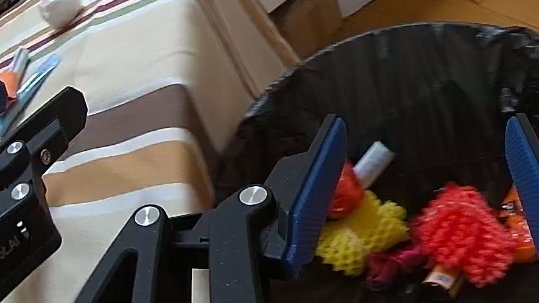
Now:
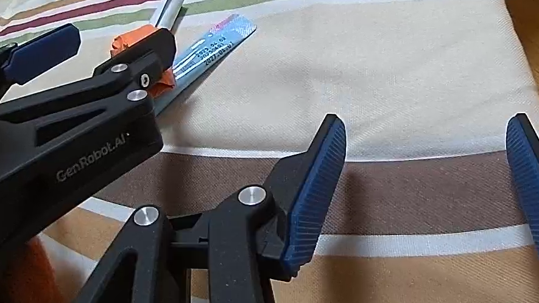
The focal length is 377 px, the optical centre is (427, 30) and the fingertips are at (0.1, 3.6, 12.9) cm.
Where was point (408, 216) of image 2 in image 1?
[99, 139]
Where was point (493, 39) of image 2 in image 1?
[168, 27]
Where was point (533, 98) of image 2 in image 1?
[179, 58]
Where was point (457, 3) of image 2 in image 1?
[158, 10]
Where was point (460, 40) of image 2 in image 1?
[150, 33]
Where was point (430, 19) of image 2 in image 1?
[139, 26]
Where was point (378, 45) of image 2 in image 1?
[110, 49]
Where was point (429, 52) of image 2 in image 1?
[132, 45]
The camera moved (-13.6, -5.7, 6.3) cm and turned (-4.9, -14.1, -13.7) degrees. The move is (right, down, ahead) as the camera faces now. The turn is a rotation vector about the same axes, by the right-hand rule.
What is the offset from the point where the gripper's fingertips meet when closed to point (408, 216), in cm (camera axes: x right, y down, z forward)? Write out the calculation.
In image 1: (99, 139)
Lens distortion: large, but it has little effect on this depth
Without the rotation = (99, 139) rotated by (4.9, 14.1, 13.7) degrees = (228, 34)
Shift in y = 34 - 216 = -182 px
Pixels from centre = 34 - 30 = 4 px
Depth = (focal length * move down - pixels from centre * move ahead) / shift = (377 * (-5.7) - 4 * 6.3) / (-182) = (-2148.9 - 25.2) / (-182) = -2174.1 / (-182) = 11.9 cm
Right of the camera ≈ -0.7 cm
Down from the camera ≈ 6.4 cm
Offset = (right, down, depth) - fingertips = (-0.7, 6.4, 11.9) - (0.1, 3.6, 12.9) = (-0.8, 2.8, -1.0) cm
Between the fingers? no
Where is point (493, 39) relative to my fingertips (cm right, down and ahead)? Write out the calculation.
In image 1: (168, 27)
Lens distortion: too large to triangulate
Depth by eye ≈ 16.8 cm
Right of the camera = (x - centre x) * depth / focal length = (493 - 427) * 16.8 / 377 = 2.9 cm
Down from the camera = (y - centre y) * depth / focal length = (39 - 30) * 16.8 / 377 = 0.4 cm
Offset = (right, down, depth) - fingertips = (2.9, 0.4, 16.8) - (0.1, 3.6, 12.9) = (2.8, -3.2, 3.9) cm
Between the fingers? no
